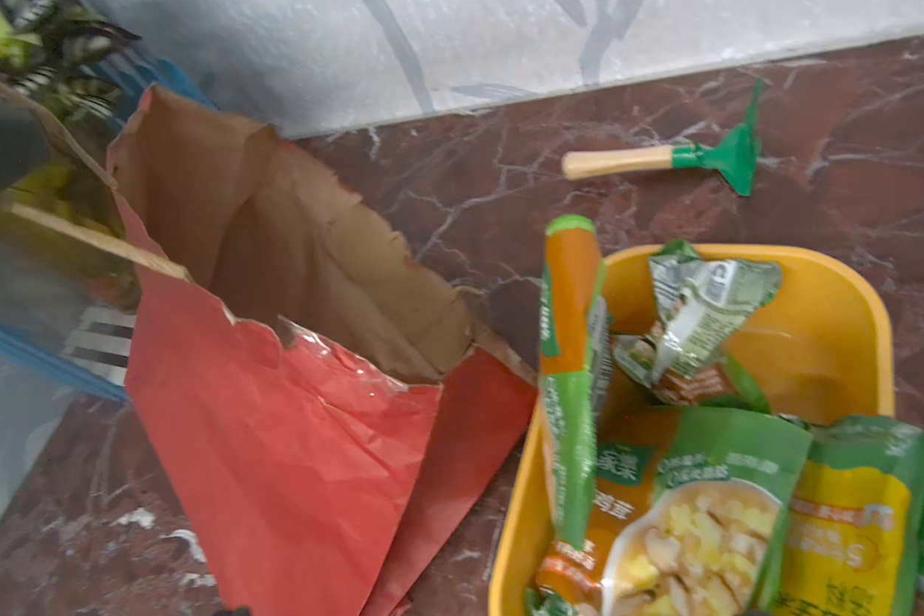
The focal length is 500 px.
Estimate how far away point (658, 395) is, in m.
0.29
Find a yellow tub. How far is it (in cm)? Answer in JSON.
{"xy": [812, 346], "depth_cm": 30.1}
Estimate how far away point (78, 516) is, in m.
0.50
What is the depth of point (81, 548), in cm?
47.5
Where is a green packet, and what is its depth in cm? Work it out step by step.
Position in the image: (678, 362)
Edges: (688, 403), (702, 258)
Apparent span = √((702 - 688)² + (403 - 258)²) = 146 px
Real span ≈ 7.5 cm
Distance = focal length · real span / apparent span = 500 · 7.5 / 146 = 25.7 cm
